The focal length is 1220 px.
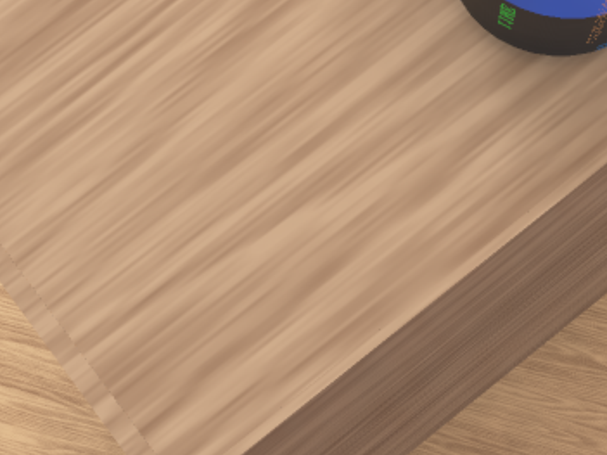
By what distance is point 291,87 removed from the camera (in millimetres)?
451

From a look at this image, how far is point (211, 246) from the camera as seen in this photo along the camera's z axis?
43.8 centimetres

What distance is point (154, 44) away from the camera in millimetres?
459

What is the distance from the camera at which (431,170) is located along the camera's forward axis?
0.439 m

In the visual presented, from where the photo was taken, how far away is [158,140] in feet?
1.475

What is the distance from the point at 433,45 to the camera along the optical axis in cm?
45.0

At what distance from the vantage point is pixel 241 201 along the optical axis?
441mm

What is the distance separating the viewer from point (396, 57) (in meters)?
0.450
